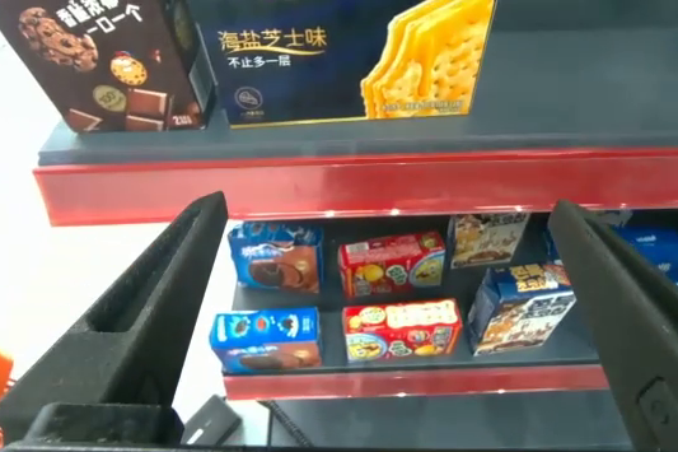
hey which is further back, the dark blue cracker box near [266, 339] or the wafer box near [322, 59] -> dark blue cracker box
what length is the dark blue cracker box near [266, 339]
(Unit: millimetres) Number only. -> 130
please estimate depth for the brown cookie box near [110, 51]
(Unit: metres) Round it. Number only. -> 0.21
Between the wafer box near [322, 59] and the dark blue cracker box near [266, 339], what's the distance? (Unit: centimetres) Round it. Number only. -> 36
